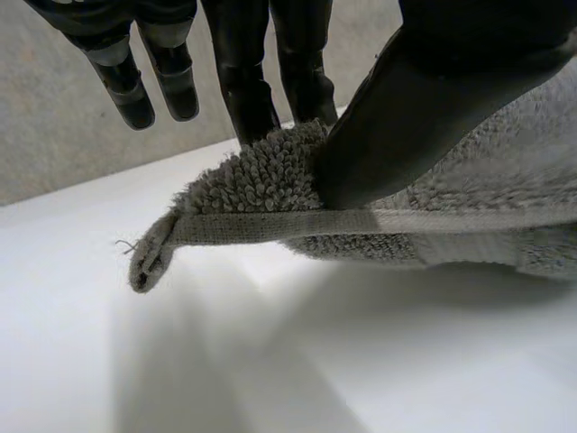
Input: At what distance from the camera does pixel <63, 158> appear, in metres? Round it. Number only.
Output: 0.59
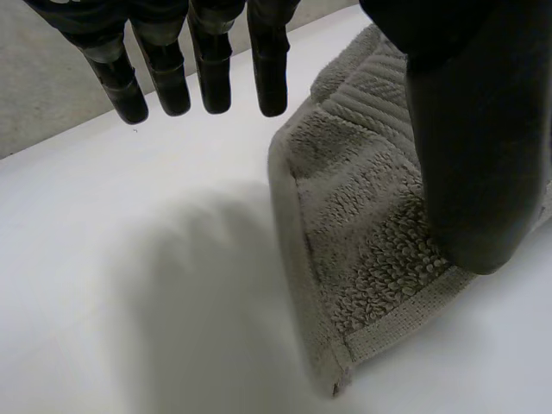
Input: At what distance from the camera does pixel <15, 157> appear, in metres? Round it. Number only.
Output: 0.53
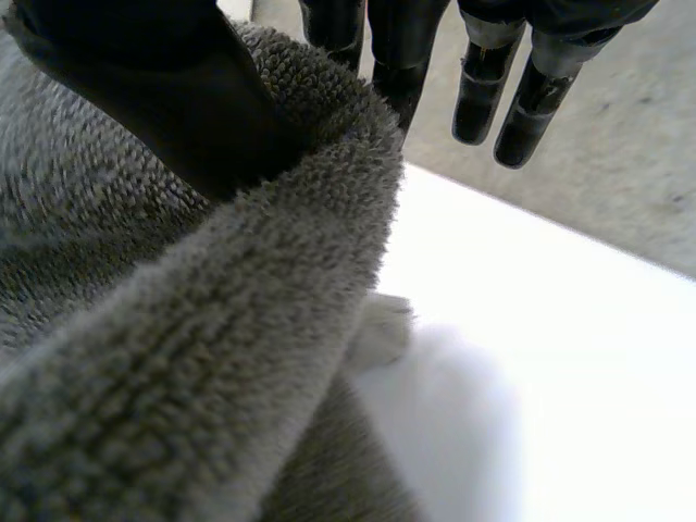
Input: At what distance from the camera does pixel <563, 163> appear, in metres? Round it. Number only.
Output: 0.55
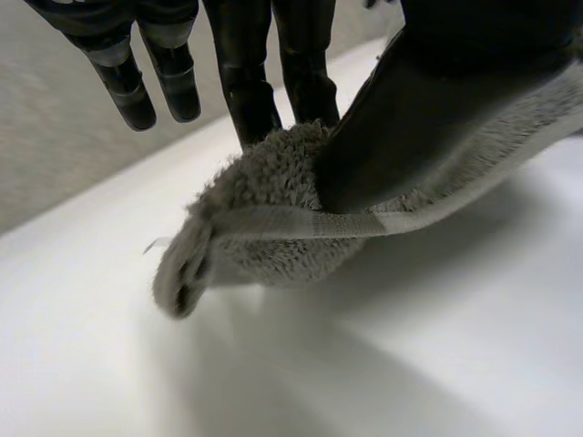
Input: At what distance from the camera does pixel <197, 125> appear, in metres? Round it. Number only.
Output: 0.71
